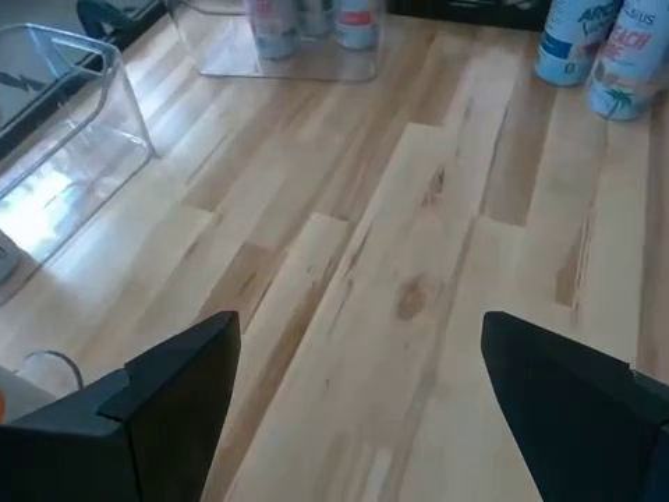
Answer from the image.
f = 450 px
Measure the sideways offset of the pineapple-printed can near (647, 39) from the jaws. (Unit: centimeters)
25.9 centimeters to the right.
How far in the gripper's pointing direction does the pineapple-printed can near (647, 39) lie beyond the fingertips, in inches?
12.6 inches.
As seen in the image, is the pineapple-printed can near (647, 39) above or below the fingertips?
Above.
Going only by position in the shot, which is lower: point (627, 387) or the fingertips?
Point (627, 387).
